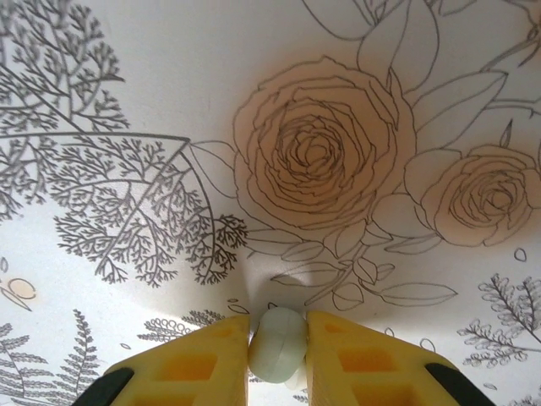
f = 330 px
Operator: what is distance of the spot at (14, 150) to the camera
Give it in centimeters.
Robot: 7.5 cm
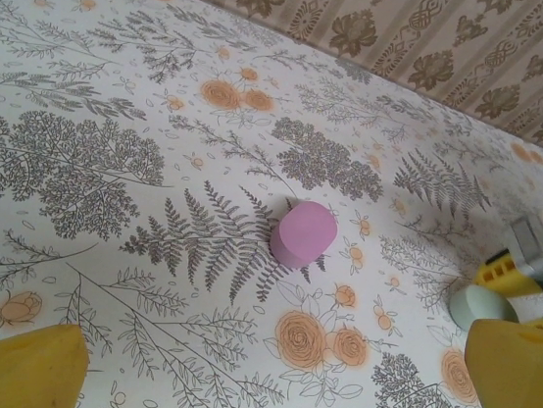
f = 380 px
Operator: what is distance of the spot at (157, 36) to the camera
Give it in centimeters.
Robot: 38.3 cm
